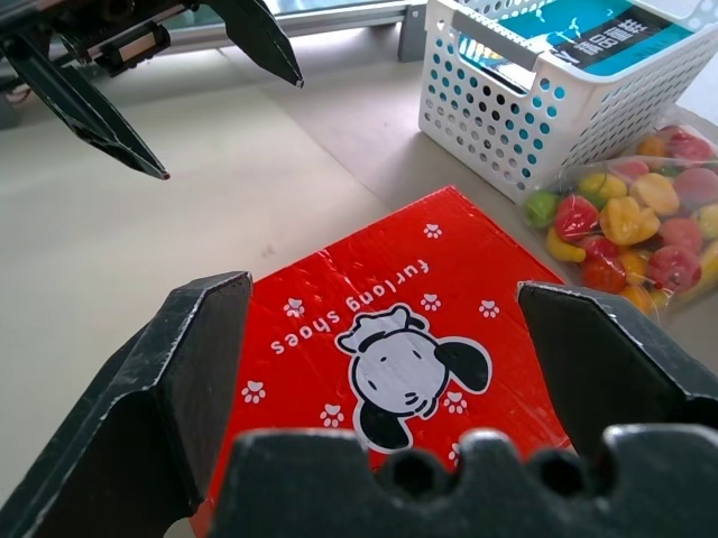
Please tell me the depth of the lid @ column 386, row 337 as seen from the camera. (Unit: cm)
20.9 centimeters
What's the depth of pixel column 652, row 123 in this frame, in cm?
39.5 centimeters
Is pixel column 503, row 361 nearer the camera than pixel column 337, row 187, or is it the reverse?
pixel column 503, row 361
what is distance of pixel column 114, row 45 to the camera
(Unit: cm)
19.1 centimeters
Depth reading at pixel column 240, row 40, in cm?
22.8 centimeters
